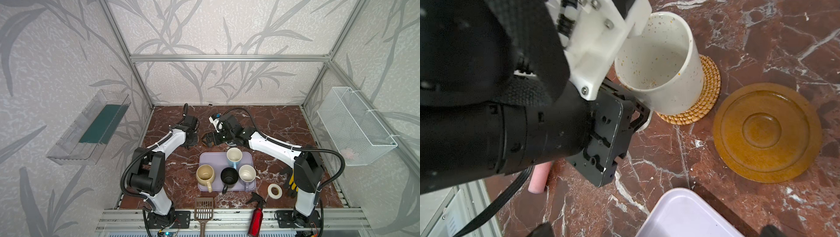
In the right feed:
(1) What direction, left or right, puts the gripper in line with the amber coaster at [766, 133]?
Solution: Right
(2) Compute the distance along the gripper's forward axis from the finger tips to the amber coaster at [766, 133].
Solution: 0.141 meters
